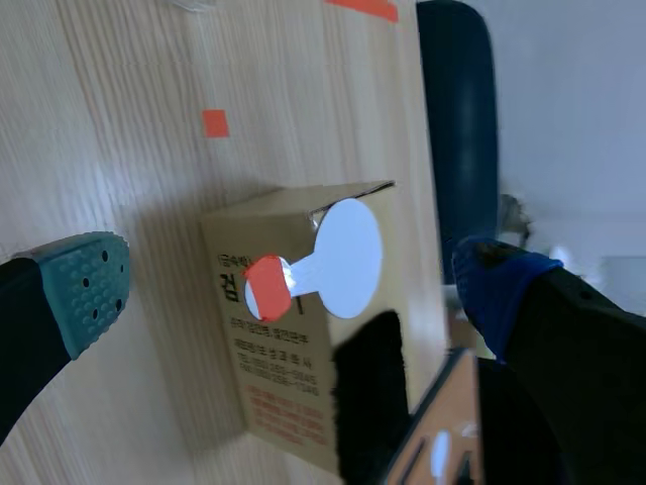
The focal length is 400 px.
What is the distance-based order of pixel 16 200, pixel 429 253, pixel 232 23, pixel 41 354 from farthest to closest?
pixel 429 253, pixel 232 23, pixel 16 200, pixel 41 354

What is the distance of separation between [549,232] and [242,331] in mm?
2692

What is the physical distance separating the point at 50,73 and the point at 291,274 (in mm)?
157

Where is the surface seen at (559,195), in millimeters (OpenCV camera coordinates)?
(1290, -250, 2189)

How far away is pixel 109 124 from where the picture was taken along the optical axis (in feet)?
0.714

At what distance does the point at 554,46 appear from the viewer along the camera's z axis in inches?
51.16

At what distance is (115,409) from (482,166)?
1.924ft

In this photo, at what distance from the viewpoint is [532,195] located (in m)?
2.255

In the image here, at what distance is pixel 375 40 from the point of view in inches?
17.20

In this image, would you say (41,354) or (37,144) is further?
(37,144)

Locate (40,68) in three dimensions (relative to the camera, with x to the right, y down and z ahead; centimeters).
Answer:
(-14.1, -8.4, 19.1)

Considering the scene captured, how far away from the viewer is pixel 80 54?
0.204m

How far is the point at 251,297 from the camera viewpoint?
0.171 meters

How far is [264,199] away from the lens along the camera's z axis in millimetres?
291

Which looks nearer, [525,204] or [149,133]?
[149,133]

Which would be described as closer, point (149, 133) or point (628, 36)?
point (149, 133)

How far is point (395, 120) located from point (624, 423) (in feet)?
1.485

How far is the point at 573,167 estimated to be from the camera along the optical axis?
1.910 meters

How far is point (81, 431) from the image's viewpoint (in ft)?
0.693

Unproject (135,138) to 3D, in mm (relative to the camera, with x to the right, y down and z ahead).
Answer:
(-113, -59, 229)

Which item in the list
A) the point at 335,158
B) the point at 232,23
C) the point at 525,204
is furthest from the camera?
the point at 525,204

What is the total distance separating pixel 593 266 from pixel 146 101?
278.0cm

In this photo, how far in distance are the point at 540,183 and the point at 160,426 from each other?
89.66 inches
